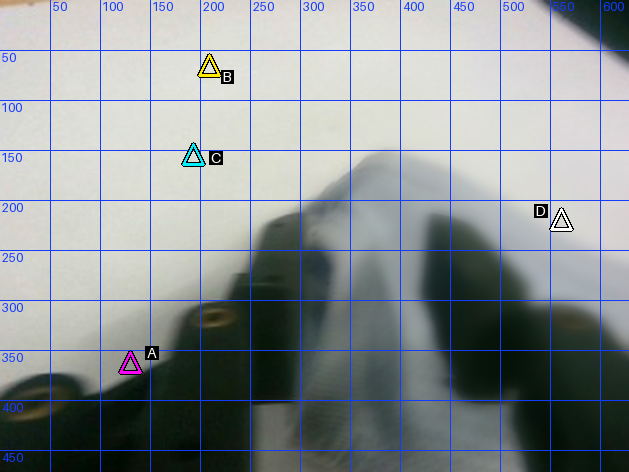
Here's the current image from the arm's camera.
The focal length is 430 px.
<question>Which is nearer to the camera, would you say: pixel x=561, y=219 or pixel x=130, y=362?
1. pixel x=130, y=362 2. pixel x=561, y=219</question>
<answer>1.</answer>
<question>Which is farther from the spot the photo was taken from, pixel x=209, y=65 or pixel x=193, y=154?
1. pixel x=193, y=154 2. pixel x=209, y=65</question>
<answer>2.</answer>
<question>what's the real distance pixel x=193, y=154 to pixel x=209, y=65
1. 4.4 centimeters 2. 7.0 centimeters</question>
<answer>2.</answer>
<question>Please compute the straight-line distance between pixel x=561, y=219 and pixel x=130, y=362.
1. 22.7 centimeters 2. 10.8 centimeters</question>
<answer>1.</answer>
